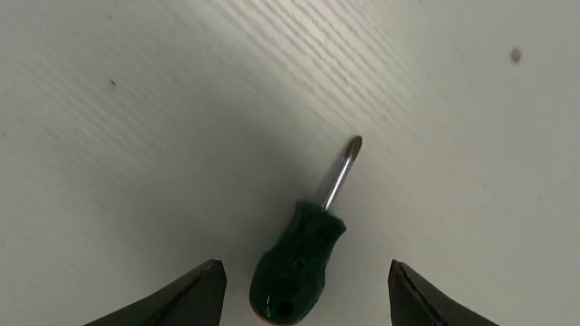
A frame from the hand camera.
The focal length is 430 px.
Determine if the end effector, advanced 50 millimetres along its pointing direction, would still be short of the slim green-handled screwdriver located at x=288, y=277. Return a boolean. False
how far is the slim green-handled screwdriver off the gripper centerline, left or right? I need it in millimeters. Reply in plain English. 10 millimetres to the left, roughly.
